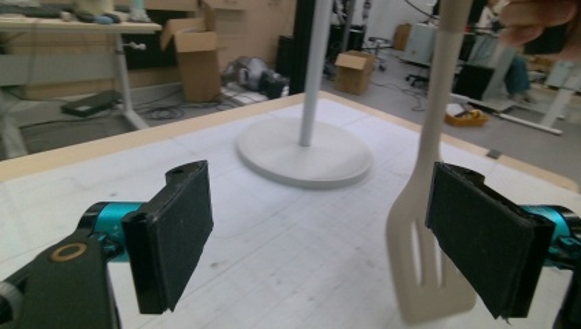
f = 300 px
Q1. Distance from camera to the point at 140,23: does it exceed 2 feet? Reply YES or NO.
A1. YES.

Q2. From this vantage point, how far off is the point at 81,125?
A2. Around 6.1 feet.

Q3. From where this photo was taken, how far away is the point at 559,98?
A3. Around 9.8 feet.

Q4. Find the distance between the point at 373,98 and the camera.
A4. Around 10.5 feet.

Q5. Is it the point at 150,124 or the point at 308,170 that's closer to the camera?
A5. The point at 308,170.

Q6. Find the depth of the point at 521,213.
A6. Around 0.2 feet.

